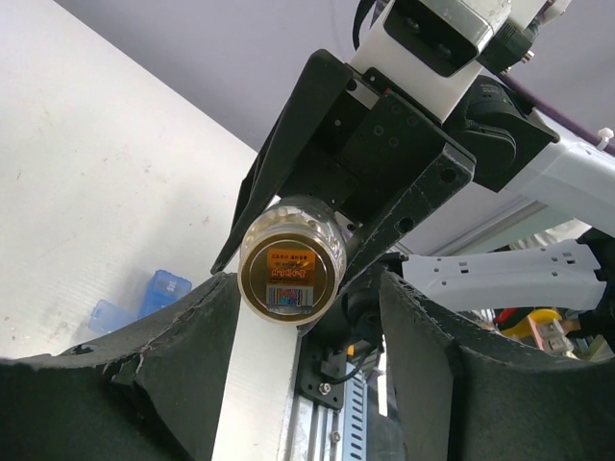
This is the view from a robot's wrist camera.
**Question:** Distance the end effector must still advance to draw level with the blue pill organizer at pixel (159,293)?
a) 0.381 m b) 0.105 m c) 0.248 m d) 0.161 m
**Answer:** b

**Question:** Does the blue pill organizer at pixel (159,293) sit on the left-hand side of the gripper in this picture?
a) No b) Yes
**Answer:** b

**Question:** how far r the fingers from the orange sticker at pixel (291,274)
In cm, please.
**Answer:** 0.8 cm

